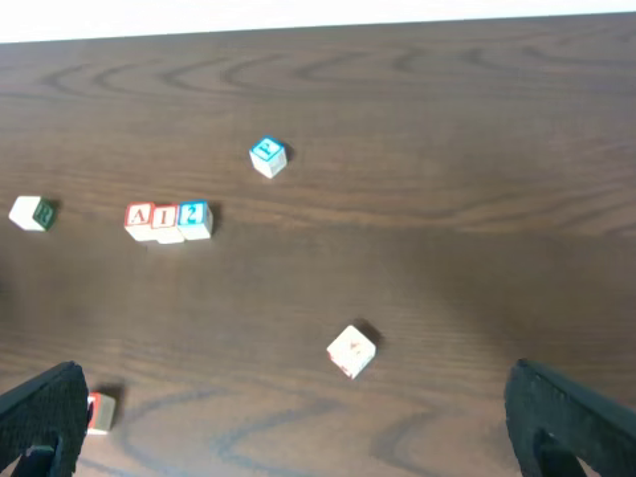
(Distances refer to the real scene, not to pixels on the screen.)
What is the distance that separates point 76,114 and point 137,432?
1.483ft

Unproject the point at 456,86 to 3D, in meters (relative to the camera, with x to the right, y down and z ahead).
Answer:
(0.174, -0.192, 0.553)

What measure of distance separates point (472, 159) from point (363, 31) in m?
0.270

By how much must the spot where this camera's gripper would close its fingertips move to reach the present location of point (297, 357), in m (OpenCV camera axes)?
(-0.013, 0.076, 0.307)

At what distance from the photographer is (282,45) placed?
2.050 ft

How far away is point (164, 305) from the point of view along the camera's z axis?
438 millimetres

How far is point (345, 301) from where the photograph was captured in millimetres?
425

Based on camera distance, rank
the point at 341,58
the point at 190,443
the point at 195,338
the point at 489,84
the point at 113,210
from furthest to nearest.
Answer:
the point at 341,58, the point at 489,84, the point at 113,210, the point at 195,338, the point at 190,443

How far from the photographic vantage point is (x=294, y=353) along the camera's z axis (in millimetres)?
404

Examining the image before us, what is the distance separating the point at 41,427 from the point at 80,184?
1.714 feet

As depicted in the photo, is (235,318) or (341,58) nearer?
(235,318)

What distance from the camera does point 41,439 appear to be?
0.265 feet

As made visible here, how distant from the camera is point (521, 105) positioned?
0.529 m

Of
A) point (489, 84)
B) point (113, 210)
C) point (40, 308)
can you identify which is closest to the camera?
point (40, 308)

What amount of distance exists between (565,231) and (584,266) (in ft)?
0.132

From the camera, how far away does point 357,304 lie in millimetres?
423

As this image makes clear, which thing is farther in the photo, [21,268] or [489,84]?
[489,84]

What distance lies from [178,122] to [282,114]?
0.143 meters

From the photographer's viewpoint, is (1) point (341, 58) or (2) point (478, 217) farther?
(1) point (341, 58)

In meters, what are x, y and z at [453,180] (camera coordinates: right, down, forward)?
(0.149, -0.064, 0.484)

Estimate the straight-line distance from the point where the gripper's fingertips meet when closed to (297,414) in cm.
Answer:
30.8

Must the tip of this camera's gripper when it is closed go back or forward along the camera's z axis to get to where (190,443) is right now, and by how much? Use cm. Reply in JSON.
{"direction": "forward", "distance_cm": 27.7}

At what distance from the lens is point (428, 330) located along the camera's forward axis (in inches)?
15.96

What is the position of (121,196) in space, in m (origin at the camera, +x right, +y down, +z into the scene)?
(-0.241, -0.051, 0.512)

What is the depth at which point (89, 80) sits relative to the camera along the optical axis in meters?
0.628

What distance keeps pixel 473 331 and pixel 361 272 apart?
117mm

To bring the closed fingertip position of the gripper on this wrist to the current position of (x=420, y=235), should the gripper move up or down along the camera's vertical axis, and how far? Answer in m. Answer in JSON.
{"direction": "up", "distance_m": 0.038}
